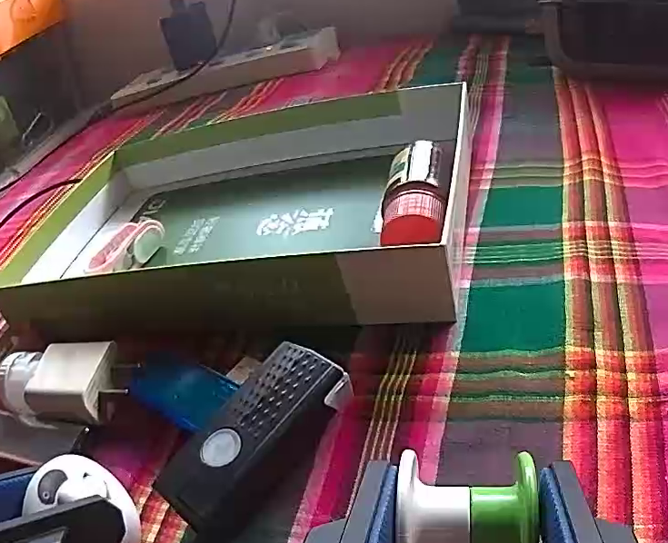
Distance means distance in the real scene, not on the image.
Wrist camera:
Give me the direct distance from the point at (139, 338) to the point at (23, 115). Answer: The distance is about 57.5 cm.
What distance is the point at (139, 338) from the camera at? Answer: Somewhere near 24.8 cm.
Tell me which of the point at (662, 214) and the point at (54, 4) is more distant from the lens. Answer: That would be the point at (54, 4).
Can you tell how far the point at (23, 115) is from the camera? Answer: 64.9 cm.
